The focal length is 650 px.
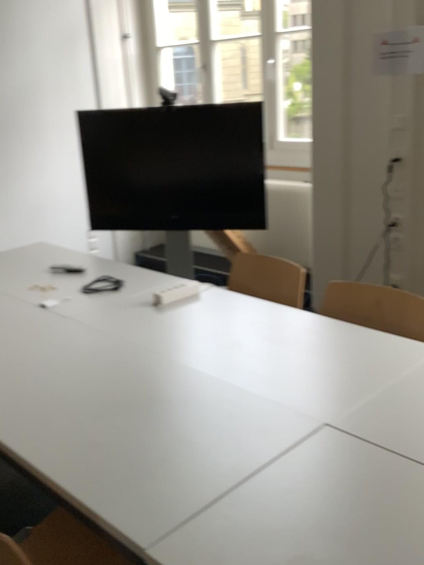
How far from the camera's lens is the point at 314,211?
390cm

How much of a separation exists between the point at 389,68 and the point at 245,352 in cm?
198

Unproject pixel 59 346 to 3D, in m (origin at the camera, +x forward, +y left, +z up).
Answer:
(2.19, 0.52, -0.22)

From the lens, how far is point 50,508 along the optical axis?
7.71 feet

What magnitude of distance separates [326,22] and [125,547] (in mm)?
3062

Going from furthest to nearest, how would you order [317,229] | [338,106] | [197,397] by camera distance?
[317,229] → [338,106] → [197,397]

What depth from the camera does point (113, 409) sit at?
1766 mm

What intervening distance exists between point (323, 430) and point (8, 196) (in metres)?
3.72

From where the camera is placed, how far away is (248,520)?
51.8 inches

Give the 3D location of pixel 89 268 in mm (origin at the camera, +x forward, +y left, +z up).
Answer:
(3082, 588, 67)

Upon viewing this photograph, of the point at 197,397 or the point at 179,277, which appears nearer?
the point at 197,397

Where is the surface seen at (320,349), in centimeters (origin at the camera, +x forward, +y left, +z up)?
(208, -34, -21)

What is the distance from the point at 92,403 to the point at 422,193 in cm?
233

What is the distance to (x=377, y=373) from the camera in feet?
6.23

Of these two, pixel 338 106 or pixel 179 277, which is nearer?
pixel 338 106

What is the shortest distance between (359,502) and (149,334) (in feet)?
3.54

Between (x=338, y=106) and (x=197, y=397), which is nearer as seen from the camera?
(x=197, y=397)

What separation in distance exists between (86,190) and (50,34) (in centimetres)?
129

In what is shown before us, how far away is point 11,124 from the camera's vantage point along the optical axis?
4659 millimetres

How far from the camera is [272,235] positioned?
478 cm

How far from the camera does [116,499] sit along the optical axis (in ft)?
4.60

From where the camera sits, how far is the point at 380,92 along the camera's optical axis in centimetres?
343

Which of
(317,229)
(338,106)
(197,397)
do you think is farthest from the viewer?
(317,229)
